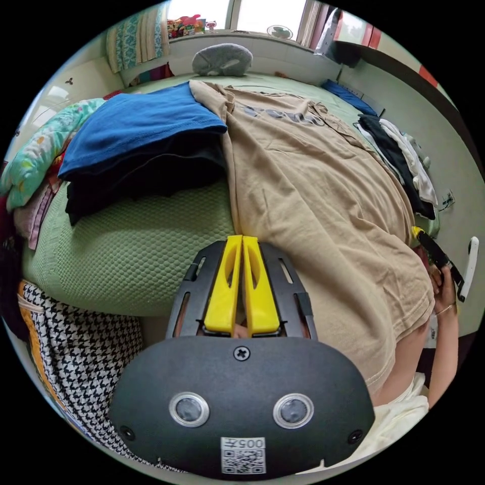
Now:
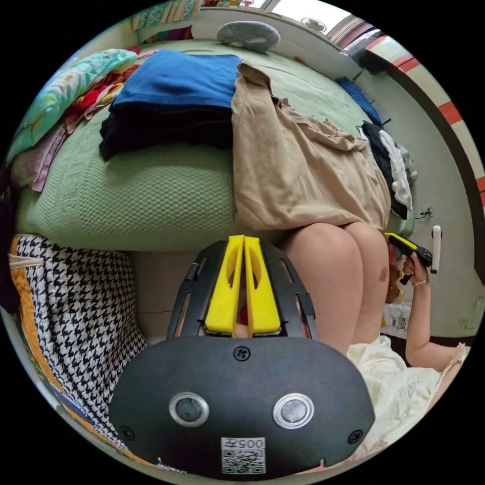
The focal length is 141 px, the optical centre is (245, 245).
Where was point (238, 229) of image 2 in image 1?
hidden
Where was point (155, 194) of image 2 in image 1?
[105, 264]
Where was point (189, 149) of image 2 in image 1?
[133, 204]
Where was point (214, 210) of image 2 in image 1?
[163, 279]
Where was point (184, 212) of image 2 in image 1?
[132, 283]
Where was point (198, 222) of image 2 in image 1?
[149, 294]
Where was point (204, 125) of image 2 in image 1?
[131, 174]
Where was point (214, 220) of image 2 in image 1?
[167, 290]
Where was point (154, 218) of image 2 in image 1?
[109, 289]
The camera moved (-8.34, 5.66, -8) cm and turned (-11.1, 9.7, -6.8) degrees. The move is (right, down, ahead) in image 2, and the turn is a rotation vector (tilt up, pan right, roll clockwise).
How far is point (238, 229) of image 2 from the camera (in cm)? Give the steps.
In image 1: hidden, so can't triangulate
Estimated depth ≈ 25.3 cm
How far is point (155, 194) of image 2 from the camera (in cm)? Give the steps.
In image 1: (105, 264)
Lens distortion: too large to triangulate
Estimated depth ≈ 18.5 cm
